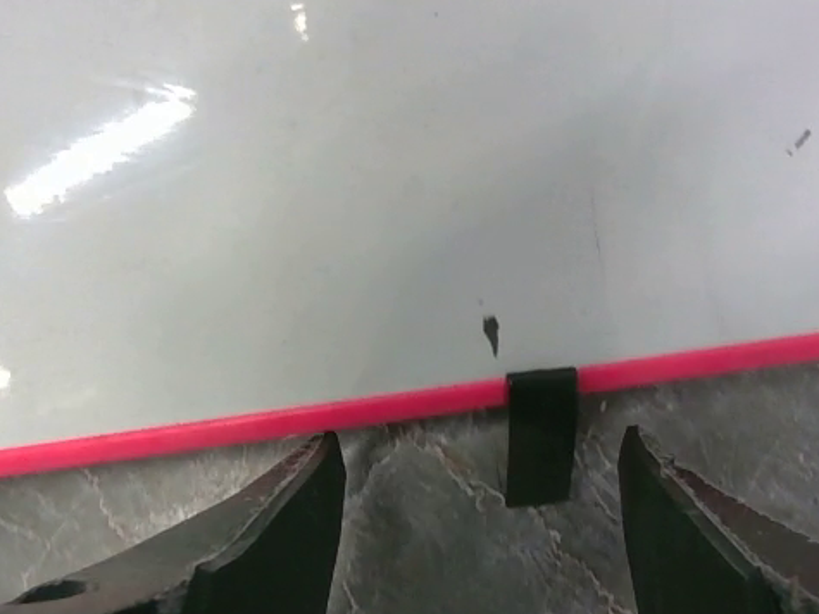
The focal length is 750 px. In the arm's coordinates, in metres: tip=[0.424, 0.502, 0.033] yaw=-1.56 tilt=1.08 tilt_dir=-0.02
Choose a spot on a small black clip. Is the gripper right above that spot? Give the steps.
Small black clip: at (542, 435)
Where the gripper would land: (477, 456)
Gap right in the picture ≈ 0.011 m
Gap up in the picture ≈ 0.002 m
Picture right, in the arm's axes = (cos(yaw), sin(yaw)) = (cos(-1.56), sin(-1.56)) = (0.011, -1.000)
Picture up, in the arm's axes = (-sin(yaw), cos(yaw)) = (1.000, 0.011)
Move = gap right × picture right + gap up × picture up = 0.011 × (0.011, -1.000) + 0.002 × (1.000, 0.011) = (0.002, -0.011) m
Target = tip + move = (0.424, 0.502) + (0.002, -0.011) = (0.426, 0.491) m
Length of the move = √(0.002² + (-0.011)²) = 0.011 m
Lined up (within 0.02 m)? 0.011 < 0.02, so yes
